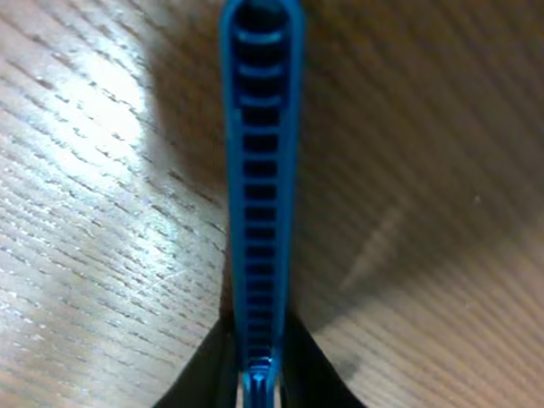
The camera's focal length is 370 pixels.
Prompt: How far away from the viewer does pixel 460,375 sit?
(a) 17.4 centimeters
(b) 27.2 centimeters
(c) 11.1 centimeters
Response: c

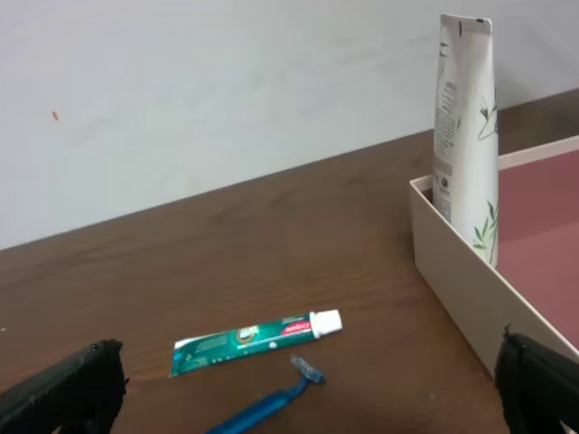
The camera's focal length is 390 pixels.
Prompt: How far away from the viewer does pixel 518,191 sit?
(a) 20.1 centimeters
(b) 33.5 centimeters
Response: b

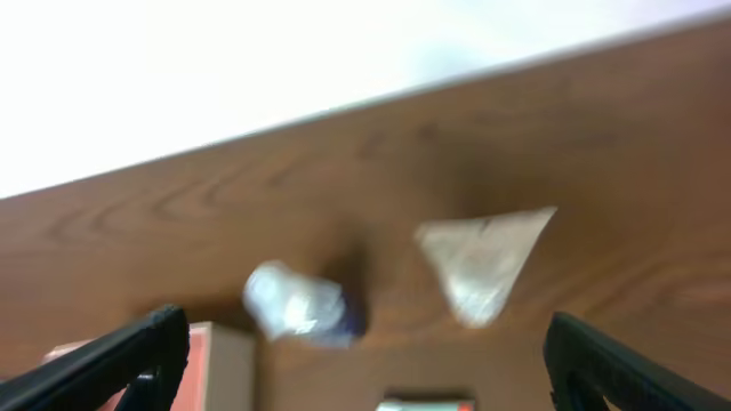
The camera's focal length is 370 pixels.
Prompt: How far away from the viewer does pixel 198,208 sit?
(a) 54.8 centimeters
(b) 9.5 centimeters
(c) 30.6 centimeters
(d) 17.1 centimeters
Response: a

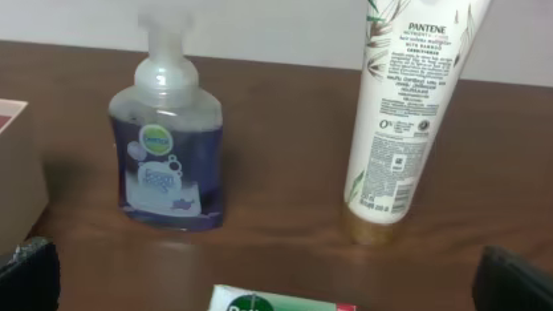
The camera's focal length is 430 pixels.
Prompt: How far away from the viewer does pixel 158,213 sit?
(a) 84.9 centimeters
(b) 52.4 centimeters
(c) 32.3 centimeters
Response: c

